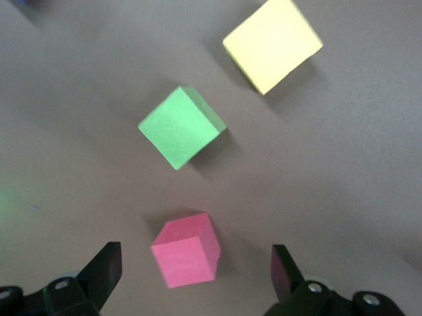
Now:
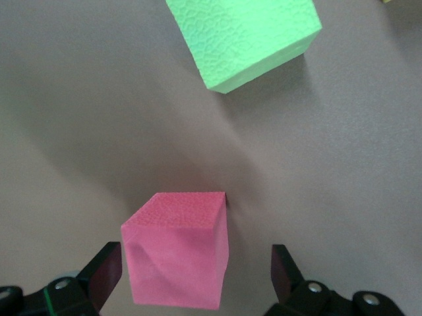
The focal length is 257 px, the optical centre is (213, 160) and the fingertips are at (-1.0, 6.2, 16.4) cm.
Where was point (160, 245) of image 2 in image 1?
[174, 252]
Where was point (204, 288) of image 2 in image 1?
[202, 270]
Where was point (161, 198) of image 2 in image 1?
[170, 225]
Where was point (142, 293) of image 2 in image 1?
[171, 281]
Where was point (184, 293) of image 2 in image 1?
[193, 276]
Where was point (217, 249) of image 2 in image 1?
[206, 246]
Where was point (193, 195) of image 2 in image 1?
[188, 219]
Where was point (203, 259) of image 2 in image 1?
[197, 253]
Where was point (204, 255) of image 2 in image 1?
[197, 251]
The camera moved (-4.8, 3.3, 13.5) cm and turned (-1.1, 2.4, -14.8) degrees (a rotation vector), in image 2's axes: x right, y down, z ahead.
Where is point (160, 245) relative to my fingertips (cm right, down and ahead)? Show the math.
In image 1: (174, 252)
Lens distortion: small
With the camera's turn undone = (174, 252) rotated by (1.1, -2.4, 14.8) degrees = (142, 233)
Disparity in x = 142 − 160 = -18 px
Pixels from centre = 142 − 213 = -71 px
Depth = (focal length × move right − pixels from centre × move ahead) / disparity = (257 × (-4.8) − (-71) × 13.5) / (-18) = (-1233.6 − (-958.5)) / (-18) = -275.1 / (-18) = 15.3 cm
Right of the camera = (x − centre x) × depth / focal length = (160 − 213) × 15.3 / 257 = -3.2 cm
Down from the camera = (y − centre y) × depth / focal length = (245 − 160) × 15.3 / 257 = 5.1 cm
From the fingertips = (right, down, depth) − fingertips = (-3.2, 5.1, 15.3) − (-1.0, 6.2, 16.4) = (-2.2, -1.1, -1.1) cm
Would closing now pinch that exact spot? maybe
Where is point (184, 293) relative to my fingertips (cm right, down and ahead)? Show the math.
In image 1: (193, 276)
Lens distortion: small
With the camera's turn undone = (193, 276) rotated by (1.1, -2.4, 14.8) degrees = (154, 261)
Disparity in y = 261 − 293 = -32 px
Pixels from centre = 261 − 160 = 101 px
Depth = (focal length × move down − pixels from centre × move ahead) / disparity = (257 × 3.3 − 101 × 13.5) / (-32) = (848.1 − 1363.5) / (-32) = -515.4 / (-32) = 16.1 cm
Right of the camera = (x − centre x) × depth / focal length = (184 − 213) × 16.1 / 257 = -1.8 cm
Down from the camera = (y − centre y) × depth / focal length = (293 − 160) × 16.1 / 257 = 8.3 cm
From the fingertips = (right, down, depth) − fingertips = (-1.8, 8.3, 16.1) − (-1.0, 6.2, 16.4) = (-0.8, 2.1, -0.3) cm
Would closing now pinch that exact spot? no
